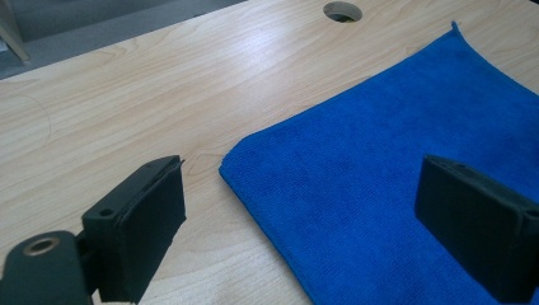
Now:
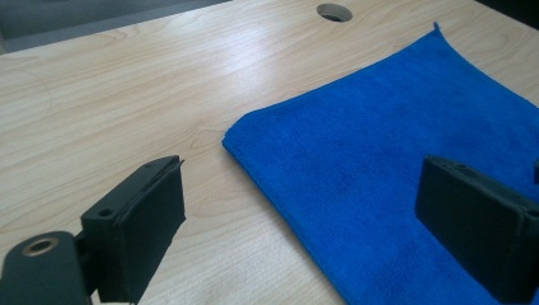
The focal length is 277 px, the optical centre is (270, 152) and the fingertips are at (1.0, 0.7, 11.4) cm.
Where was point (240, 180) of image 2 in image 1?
[237, 211]
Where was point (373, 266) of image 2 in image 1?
[375, 303]
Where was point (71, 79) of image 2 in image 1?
[70, 102]
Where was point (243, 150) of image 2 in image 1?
[240, 180]
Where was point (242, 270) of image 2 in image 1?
out of view
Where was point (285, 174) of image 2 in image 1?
[284, 203]
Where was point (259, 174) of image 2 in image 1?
[257, 207]
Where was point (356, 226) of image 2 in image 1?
[359, 262]
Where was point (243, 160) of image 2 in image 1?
[240, 191]
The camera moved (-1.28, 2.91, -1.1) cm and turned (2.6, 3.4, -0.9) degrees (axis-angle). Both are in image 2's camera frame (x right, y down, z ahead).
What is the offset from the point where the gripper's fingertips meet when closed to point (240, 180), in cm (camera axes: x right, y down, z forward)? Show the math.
In image 1: (237, 211)
Lens distortion: small
Corrected for the turn = (237, 211) rotated by (-2.6, -3.4, 0.9) degrees = (219, 224)
Disparity in y = 224 - 180 = 44 px
Pixels from centre = 224 - 152 = 72 px
Depth = (focal length * move down - pixels from centre * move ahead) / disparity = (277 * 2.91 - 72 * (-1.1)) / 44 = (806.07 - (-79.2)) / 44 = 885.27 / 44 = 20.1 cm
Right of the camera = (x - centre x) * depth / focal length = (240 - 270) * 20.1 / 277 = -2.2 cm
Down from the camera = (y - centre y) * depth / focal length = (180 - 152) * 20.1 / 277 = 2.0 cm
From the fingertips = (right, down, depth) - fingertips = (-2.2, 2.0, 20.1) - (1.0, 0.7, 11.4) = (-3.2, 1.3, 8.7) cm
Would closing now pinch that exact spot? no
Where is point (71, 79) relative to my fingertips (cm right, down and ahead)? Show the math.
In image 1: (70, 102)
Lens distortion: small
Corrected for the turn = (70, 102) rotated by (-2.6, -3.4, 0.9) degrees = (46, 110)
Disparity in y = 110 - 79 = 31 px
Pixels from centre = 110 - 152 = -42 px
Depth = (focal length * move down - pixels from centre * move ahead) / disparity = (277 * 2.91 - (-42) * (-1.1)) / 31 = (806.07 - 46.2) / 31 = 759.87 / 31 = 24.5 cm
Right of the camera ~ -17.8 cm
Down from the camera ~ -6.6 cm
From the fingertips = (right, down, depth) - fingertips = (-17.8, -6.6, 24.5) - (1.0, 0.7, 11.4) = (-18.8, -7.3, 13.1) cm
Would closing now pinch that exact spot? no
